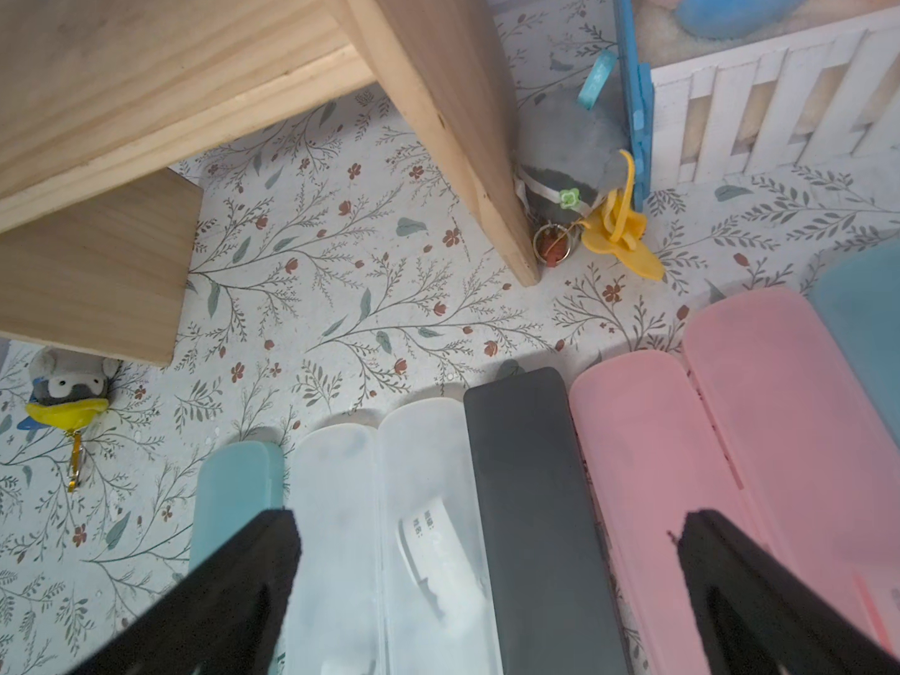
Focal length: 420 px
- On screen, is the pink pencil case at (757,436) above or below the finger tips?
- Above.
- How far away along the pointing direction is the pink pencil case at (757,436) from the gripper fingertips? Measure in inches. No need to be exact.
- 5 inches.
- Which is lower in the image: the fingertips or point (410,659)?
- Point (410,659).
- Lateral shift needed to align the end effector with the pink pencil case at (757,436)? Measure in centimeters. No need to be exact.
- Right 16 centimeters.
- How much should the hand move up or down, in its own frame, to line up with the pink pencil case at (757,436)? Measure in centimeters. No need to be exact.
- Down 9 centimeters.
